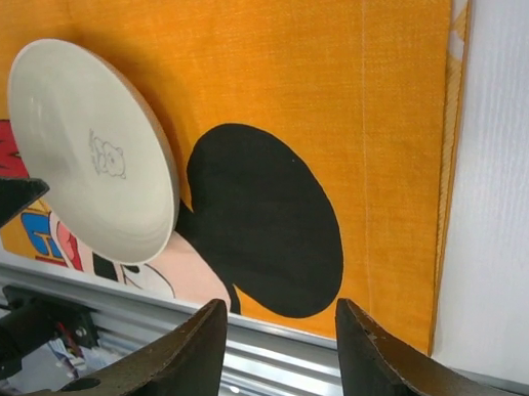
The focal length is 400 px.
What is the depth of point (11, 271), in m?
0.589
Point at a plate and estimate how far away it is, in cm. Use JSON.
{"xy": [88, 135], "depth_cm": 36.3}
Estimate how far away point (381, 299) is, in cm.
29.5
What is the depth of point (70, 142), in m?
0.380
